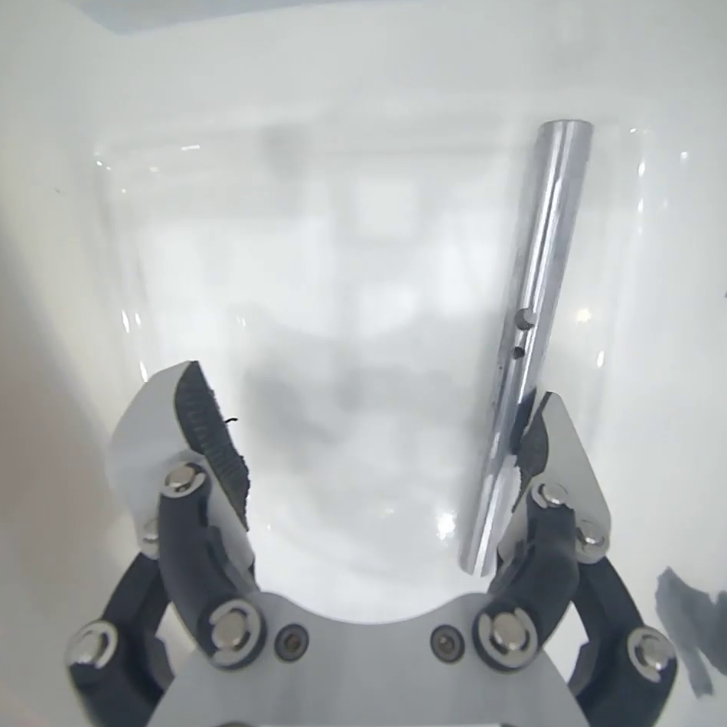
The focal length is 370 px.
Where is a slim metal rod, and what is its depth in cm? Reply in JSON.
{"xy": [558, 164], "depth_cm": 9.6}
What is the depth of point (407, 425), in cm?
13.8
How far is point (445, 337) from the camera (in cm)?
12.4
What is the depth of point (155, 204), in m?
0.119
